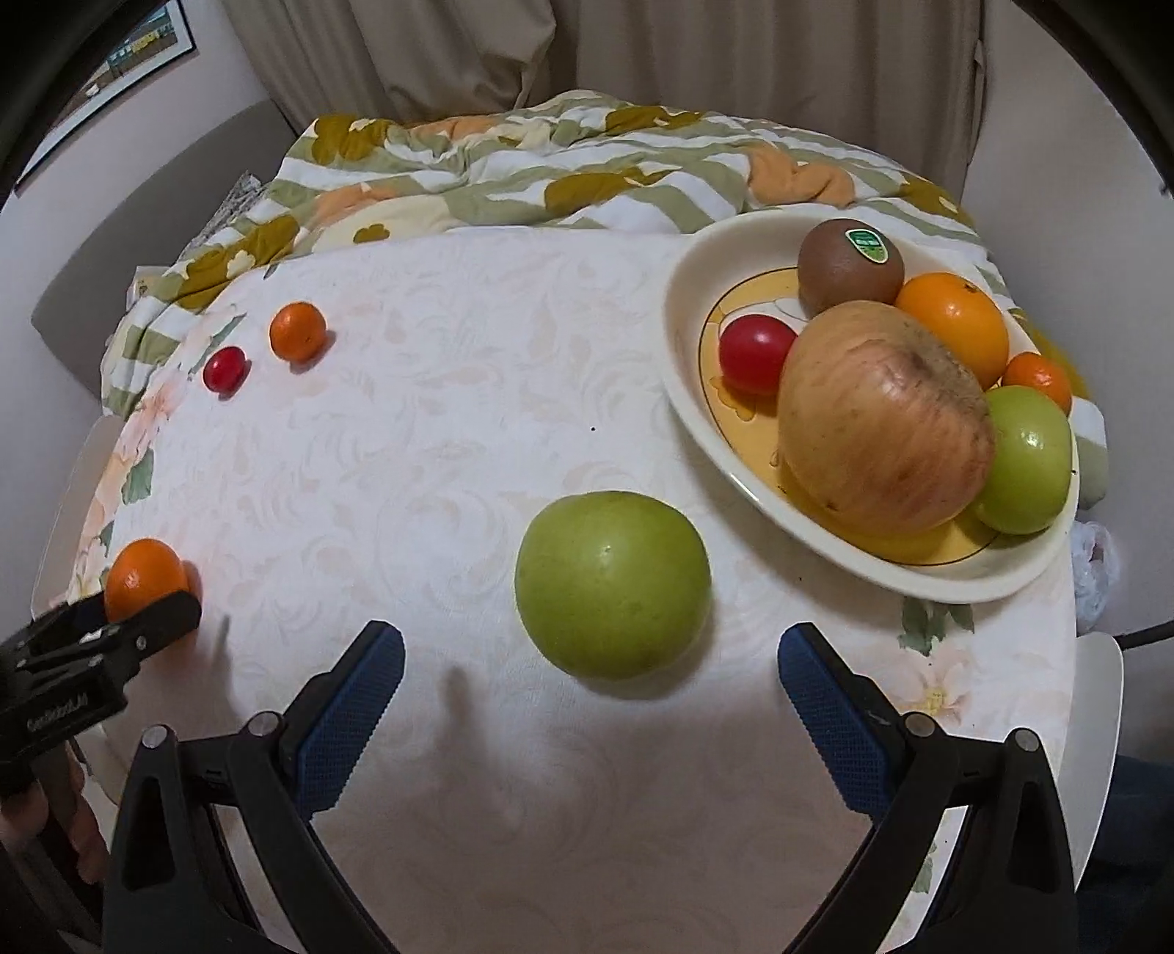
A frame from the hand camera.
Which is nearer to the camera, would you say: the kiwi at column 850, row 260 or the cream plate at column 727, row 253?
kiwi
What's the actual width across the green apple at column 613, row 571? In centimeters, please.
4.8
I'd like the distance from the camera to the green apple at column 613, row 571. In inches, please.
3.8
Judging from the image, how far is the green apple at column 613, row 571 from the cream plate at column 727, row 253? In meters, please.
0.165
